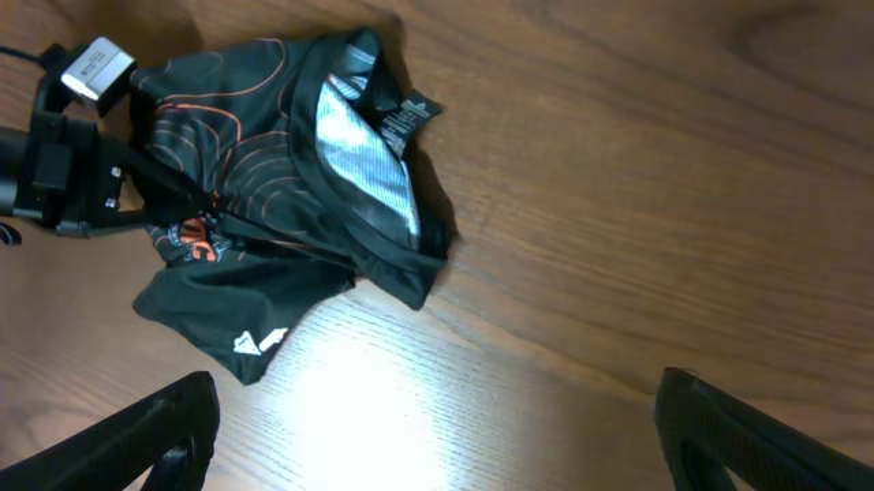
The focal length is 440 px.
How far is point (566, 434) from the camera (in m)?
0.325
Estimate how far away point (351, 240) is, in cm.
31.4
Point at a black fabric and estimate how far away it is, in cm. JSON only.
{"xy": [271, 254], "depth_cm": 32.2}
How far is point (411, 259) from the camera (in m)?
0.309
